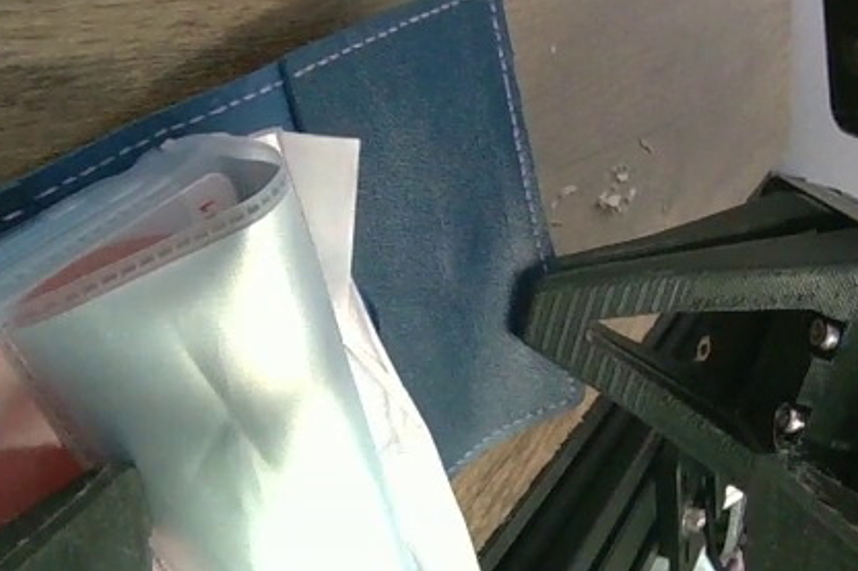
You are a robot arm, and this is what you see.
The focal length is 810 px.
- sideways and vertical correction to aim the gripper at the blue card holder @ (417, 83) in centimetres? Return JSON. Positive means right and up.
- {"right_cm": -0.5, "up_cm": 3.2}
- Looking down the gripper's axis, how far ahead of the tips is the blue card holder in centimetres? Return JSON.
- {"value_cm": 7.2}
